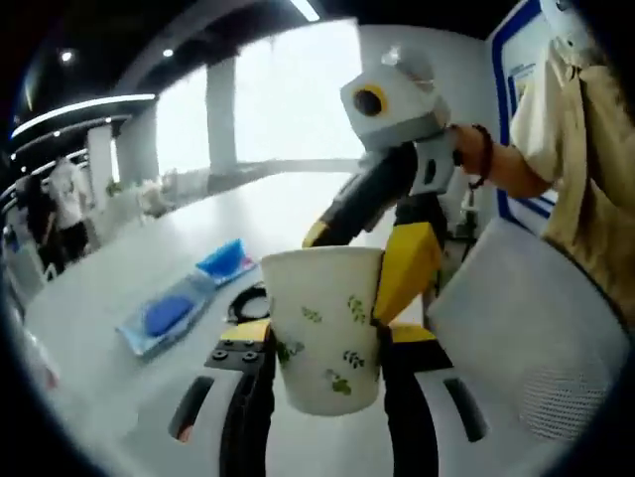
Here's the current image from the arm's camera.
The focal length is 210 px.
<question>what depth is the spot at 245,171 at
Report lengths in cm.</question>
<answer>I'd estimate 230.8 cm.</answer>
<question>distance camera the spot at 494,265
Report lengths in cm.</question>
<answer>Maybe 18.6 cm.</answer>
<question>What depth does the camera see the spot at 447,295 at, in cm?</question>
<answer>25.6 cm from the camera.</answer>
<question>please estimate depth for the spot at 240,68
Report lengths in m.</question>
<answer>I'd say 2.075 m.</answer>
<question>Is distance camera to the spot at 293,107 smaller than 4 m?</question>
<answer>Yes.</answer>
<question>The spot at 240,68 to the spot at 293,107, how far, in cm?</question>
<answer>114.4 cm or so.</answer>
